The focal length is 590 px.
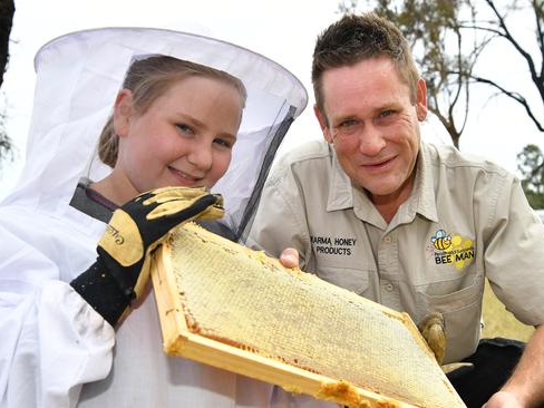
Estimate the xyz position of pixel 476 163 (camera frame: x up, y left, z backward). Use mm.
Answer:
(186, -935, -2721)

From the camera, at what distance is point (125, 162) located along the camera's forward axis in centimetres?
192

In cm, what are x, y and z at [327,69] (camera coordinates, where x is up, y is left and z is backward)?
(58, -24, -257)

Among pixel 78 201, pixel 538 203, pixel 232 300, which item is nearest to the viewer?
pixel 232 300

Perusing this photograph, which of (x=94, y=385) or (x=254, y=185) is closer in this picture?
(x=94, y=385)

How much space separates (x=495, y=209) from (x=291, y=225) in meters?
0.90

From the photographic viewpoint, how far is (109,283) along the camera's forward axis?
1.42 m

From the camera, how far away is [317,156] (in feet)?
9.68

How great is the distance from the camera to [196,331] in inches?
48.1

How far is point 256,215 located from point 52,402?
1584 millimetres

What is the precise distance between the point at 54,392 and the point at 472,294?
192 centimetres

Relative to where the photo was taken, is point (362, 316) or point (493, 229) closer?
point (362, 316)

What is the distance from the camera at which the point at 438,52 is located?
14.7 metres

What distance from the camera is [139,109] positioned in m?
1.91

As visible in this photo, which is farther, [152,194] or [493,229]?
[493,229]

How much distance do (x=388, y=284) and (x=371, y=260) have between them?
0.13 meters

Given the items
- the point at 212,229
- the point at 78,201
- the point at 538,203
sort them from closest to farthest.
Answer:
the point at 78,201 < the point at 212,229 < the point at 538,203

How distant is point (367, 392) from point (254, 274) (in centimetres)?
44

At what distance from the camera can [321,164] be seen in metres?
2.92

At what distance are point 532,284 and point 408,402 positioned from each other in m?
1.25

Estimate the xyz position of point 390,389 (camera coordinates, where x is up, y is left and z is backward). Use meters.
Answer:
(-0.47, -0.30, -1.51)

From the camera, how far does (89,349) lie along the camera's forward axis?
4.47 ft

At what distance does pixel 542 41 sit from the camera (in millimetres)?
15271
